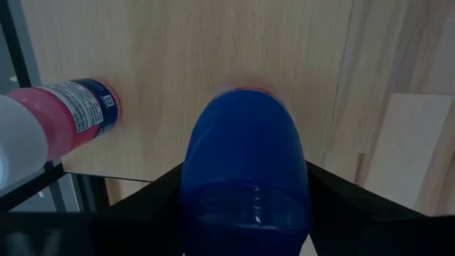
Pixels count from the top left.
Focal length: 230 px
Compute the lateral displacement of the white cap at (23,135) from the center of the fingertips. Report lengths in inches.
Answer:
left 3.7
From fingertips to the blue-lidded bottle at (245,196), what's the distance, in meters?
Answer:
0.045
